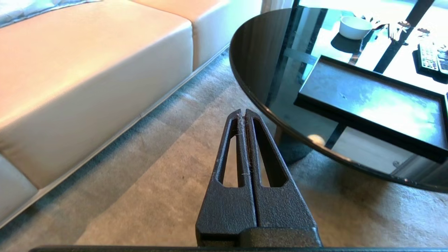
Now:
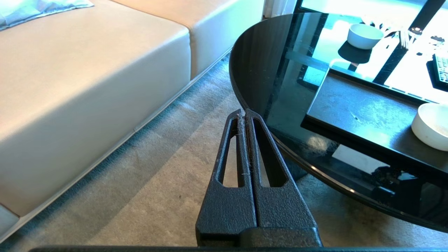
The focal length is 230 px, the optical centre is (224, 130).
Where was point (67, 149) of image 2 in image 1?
[81, 128]
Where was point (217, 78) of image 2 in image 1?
[217, 71]
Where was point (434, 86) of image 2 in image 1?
[417, 72]
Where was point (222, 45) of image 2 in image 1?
[221, 39]
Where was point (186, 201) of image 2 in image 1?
[189, 181]
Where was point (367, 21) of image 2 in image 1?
[358, 15]
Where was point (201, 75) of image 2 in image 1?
[202, 67]
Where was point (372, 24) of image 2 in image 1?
[363, 17]
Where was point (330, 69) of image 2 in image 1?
[321, 55]
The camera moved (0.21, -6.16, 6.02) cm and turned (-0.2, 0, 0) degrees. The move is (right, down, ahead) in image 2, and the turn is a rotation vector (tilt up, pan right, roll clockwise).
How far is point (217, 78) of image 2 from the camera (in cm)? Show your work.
In image 1: (217, 71)
Lens distortion: small
With the camera's turn undone = (217, 71) rotated by (0.2, 0, 0) degrees = (217, 70)
Parallax in y = 70 - 78 = -8 px, too small to triangulate
Depth by eye ≈ 138.2 cm
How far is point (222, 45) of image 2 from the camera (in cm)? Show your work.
In image 1: (221, 39)
Lens distortion: small
With the camera's turn undone = (221, 39) rotated by (0.2, 0, 0) degrees = (221, 38)
Parallax in y = 38 - 45 = -7 px, too small to triangulate
Depth by eye ≈ 120.7 cm
